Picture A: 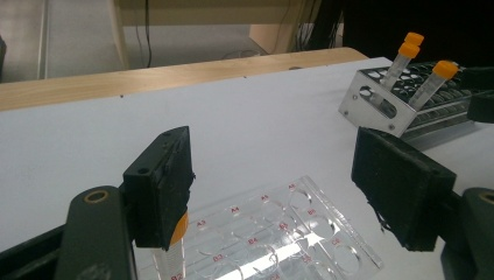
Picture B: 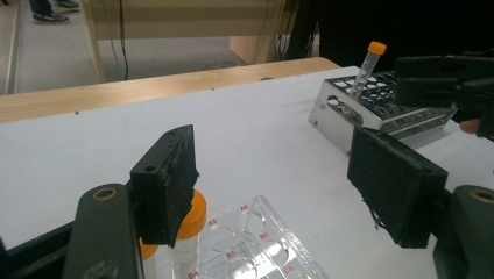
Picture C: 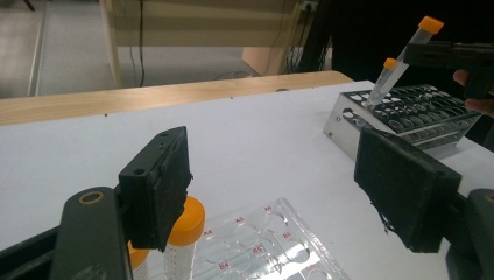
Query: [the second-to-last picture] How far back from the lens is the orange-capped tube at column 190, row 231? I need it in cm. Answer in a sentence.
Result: The distance between the camera and the orange-capped tube at column 190, row 231 comes out to 11.1 cm.
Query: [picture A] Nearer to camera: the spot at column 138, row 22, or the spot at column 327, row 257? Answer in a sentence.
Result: Out of the spot at column 138, row 22 and the spot at column 327, row 257, closest to the camera is the spot at column 327, row 257.
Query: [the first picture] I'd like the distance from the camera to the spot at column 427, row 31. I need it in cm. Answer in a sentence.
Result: The image puts the spot at column 427, row 31 at a depth of 102.5 cm.
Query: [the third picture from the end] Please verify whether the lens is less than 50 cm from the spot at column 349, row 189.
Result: Yes
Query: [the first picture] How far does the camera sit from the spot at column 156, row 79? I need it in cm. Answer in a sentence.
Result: The spot at column 156, row 79 lies at roughly 42.9 cm from the camera.
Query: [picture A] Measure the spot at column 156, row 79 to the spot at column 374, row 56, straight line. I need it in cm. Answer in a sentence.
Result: The segment joining the spot at column 156, row 79 and the spot at column 374, row 56 has a length of 124.2 cm.
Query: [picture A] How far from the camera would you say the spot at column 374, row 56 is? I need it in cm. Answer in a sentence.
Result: The estimated depth of the spot at column 374, row 56 from the camera is 130.5 cm.
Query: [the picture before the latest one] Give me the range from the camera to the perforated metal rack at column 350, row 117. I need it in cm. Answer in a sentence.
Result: The perforated metal rack at column 350, row 117 is at a depth of 34.1 cm.
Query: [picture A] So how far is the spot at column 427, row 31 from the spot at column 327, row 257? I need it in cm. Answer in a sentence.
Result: A straight line from the spot at column 427, row 31 to the spot at column 327, row 257 would be 122.2 cm long.
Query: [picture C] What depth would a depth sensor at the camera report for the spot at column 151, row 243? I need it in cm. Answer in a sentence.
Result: From where the picture was taken, the spot at column 151, row 243 is about 7.1 cm away.
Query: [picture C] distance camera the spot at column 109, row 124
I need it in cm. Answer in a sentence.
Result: The distance between the lens and the spot at column 109, row 124 is 33.6 cm.
